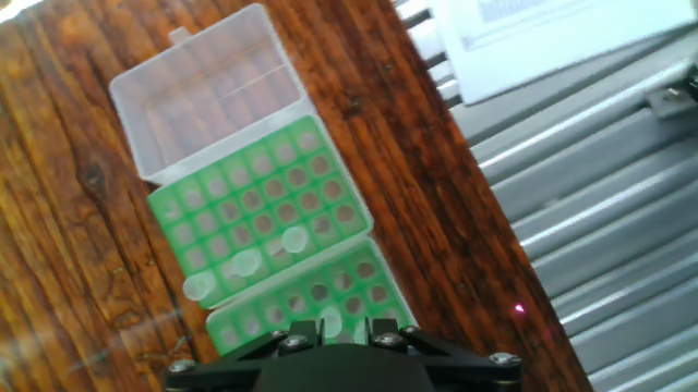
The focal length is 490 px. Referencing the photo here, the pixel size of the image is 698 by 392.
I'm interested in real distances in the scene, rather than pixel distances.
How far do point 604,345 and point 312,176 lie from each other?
0.328m

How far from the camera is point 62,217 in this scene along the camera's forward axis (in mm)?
464

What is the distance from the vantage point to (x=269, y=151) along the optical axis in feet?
1.035

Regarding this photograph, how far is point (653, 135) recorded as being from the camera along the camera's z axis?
442 millimetres

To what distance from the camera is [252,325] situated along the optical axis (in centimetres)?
31.9

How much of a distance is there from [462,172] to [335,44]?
0.164 meters

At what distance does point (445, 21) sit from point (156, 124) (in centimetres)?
26.4

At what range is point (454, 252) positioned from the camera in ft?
1.478

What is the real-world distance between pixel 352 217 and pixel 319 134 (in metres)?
0.057

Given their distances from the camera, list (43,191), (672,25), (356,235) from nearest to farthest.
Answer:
(356,235) < (672,25) < (43,191)

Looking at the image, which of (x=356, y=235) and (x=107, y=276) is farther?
(x=107, y=276)

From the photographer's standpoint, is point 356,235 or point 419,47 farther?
point 419,47

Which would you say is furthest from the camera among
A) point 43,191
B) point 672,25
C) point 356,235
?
point 43,191

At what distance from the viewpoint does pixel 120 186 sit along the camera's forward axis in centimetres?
46.0

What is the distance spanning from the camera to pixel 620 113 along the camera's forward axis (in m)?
0.441

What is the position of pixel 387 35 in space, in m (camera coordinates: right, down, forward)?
(0.032, -0.141, 0.443)

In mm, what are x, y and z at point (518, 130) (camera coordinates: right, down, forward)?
(150, -55, 444)

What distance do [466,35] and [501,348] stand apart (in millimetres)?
286

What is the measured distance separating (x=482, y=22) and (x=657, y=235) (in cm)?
24.8

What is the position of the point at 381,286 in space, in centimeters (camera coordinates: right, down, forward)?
(1.9, 6.1, 31.5)

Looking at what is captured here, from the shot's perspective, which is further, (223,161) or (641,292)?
(641,292)

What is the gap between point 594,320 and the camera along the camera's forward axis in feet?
1.483

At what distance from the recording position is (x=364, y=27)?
0.444m
